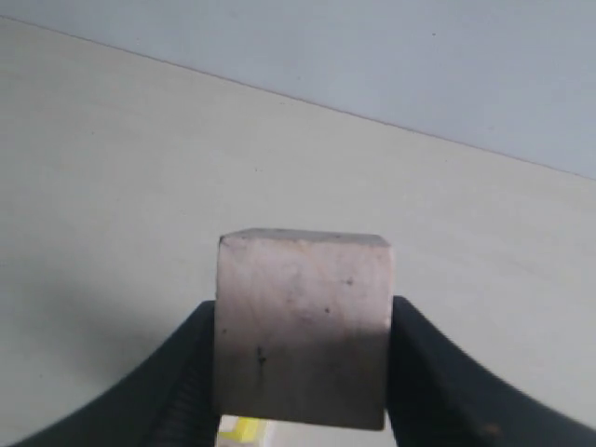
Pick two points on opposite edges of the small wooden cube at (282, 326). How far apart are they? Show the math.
Physical size ≈ 3.8 cm
Opposite edges: (215, 322), (388, 333)
Size in the image = √((388 - 215)² + (333 - 322)²) = 173 px
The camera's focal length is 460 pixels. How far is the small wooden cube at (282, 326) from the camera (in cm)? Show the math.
Depth = focal length × physical size / size in the image = 460 × 3.8 / 173 = 10.1 cm
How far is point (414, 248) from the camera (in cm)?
54.6
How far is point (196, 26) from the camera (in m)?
0.613
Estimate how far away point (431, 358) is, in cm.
8.5
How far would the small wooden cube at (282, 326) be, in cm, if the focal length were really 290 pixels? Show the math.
Depth = focal length × physical size / size in the image = 290 × 3.8 / 173 = 6.4 cm
